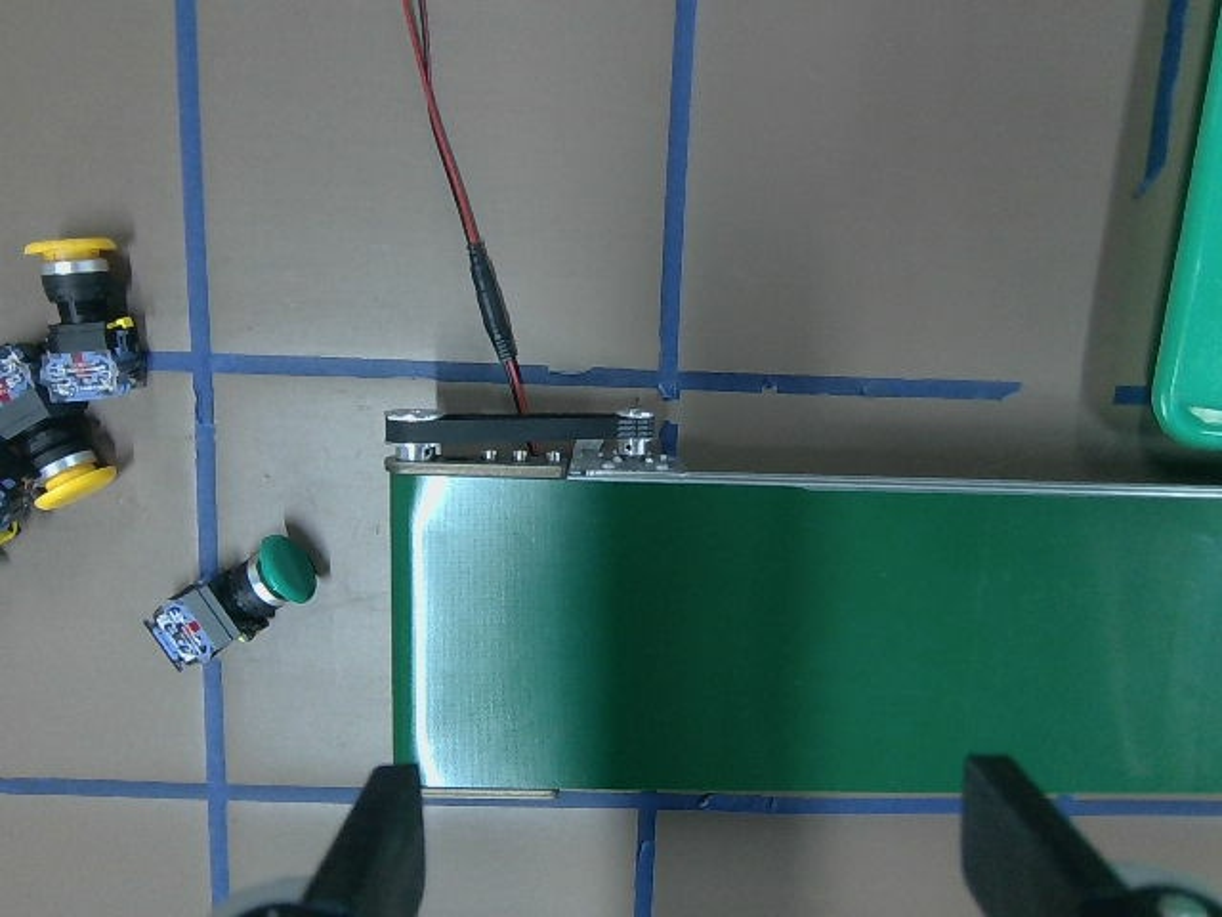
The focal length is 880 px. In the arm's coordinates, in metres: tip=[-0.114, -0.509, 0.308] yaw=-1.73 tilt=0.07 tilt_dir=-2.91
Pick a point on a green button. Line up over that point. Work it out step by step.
Green button: at (287, 568)
Where the gripper would land: (629, 497)
Gap right in the image ≈ -0.175 m
Gap up in the image ≈ -0.047 m
Image right, in the arm's axes = (cos(yaw), sin(yaw)) = (cos(-1.73), sin(-1.73)) = (-0.159, -0.987)
Image up, in the arm's axes = (-sin(yaw), cos(yaw)) = (0.987, -0.159)
Move = gap right × image right + gap up × image up = -0.175 × (-0.159, -0.987) + (-0.047) × (0.987, -0.159) = (-0.019, 0.180) m
Target = tip + move = (-0.114, -0.509) + (-0.019, 0.180) = (-0.133, -0.329) m
Distance to move = √((-0.019)² + 0.180²) = 0.181 m
Lined up to begin with (within 0.02 m)? 0.181 ≥ 0.02, so no
